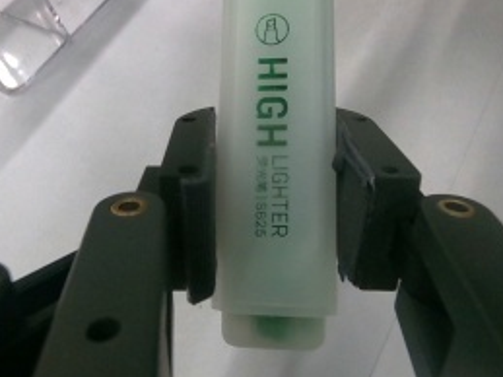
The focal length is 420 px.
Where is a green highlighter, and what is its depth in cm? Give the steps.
Location: (276, 107)
Endpoints: (218, 150), (333, 150)
Size in the image = 333 - 218 = 115 px
Actual size ≈ 2.1 cm
Distance = focal length * actual size / size in the image = 420 * 2.1 / 115 = 7.7 cm
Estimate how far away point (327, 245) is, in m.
0.073
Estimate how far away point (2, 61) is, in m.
0.220
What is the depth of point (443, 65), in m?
0.188
